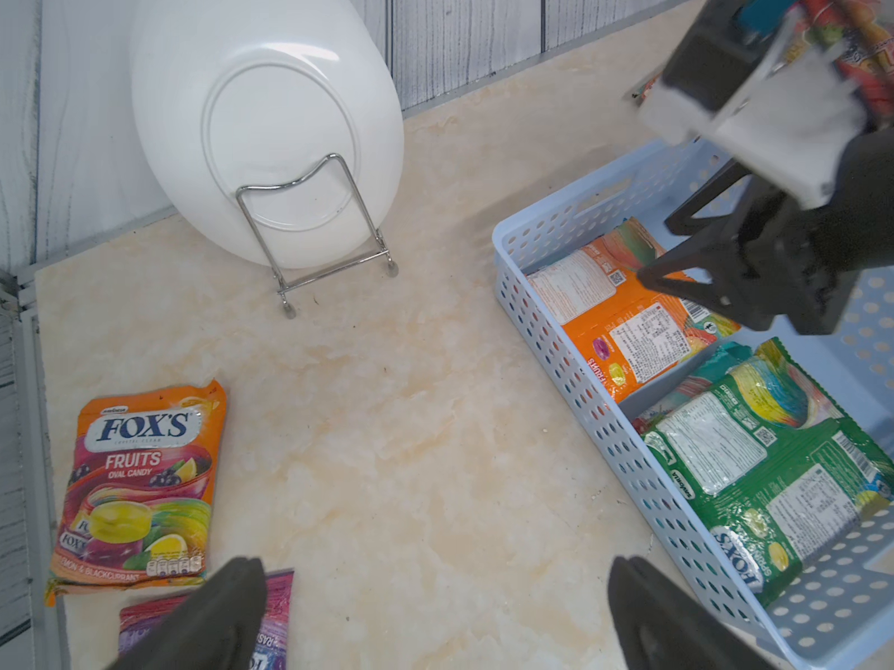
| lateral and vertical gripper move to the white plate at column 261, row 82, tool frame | 11.2 cm to the left, 12.8 cm up |
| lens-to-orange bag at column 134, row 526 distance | 29.9 cm |
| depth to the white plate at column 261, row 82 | 25.8 cm |
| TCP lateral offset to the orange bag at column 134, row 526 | 23.2 cm to the left |
